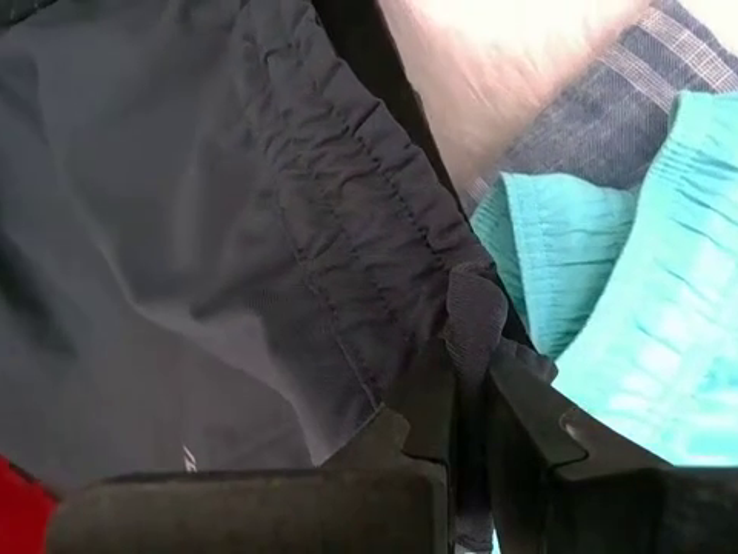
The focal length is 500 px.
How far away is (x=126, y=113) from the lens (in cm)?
25.2

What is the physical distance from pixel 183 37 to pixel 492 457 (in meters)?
0.228

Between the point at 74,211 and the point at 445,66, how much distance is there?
207 mm

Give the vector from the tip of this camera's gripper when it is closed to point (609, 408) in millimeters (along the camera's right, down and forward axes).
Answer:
(58, 23, 48)

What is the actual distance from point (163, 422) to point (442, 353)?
0.250 metres

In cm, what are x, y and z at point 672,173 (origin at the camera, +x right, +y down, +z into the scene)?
(9.8, -3.4, 15.1)

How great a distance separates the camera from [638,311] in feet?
0.485

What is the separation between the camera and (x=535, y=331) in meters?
0.170

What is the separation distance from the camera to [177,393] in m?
0.289

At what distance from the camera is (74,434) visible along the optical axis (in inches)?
12.92

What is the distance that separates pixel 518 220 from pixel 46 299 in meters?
0.272

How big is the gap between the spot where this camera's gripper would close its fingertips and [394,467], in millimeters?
54

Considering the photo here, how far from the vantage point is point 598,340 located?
0.151 meters

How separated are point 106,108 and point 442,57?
163 millimetres

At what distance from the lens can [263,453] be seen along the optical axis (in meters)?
0.265

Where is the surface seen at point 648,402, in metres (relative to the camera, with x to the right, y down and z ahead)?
(0.091, 0.041, 0.153)

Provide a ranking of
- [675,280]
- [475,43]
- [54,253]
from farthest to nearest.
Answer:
[54,253], [475,43], [675,280]

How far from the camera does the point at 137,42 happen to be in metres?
0.241

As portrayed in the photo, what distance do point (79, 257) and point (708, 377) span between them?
304 mm

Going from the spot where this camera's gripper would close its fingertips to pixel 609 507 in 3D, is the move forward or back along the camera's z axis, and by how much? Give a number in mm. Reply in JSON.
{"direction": "back", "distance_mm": 67}

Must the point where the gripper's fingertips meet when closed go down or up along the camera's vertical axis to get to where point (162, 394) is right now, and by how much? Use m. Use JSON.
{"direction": "down", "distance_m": 0.047}

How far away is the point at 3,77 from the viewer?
275mm

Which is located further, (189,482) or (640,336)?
(640,336)

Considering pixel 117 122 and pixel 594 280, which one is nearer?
pixel 594 280

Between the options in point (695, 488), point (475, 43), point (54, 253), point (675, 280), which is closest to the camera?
point (695, 488)

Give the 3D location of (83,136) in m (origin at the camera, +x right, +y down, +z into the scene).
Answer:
(-0.141, -0.070, 0.261)

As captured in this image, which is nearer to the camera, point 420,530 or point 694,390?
point 420,530
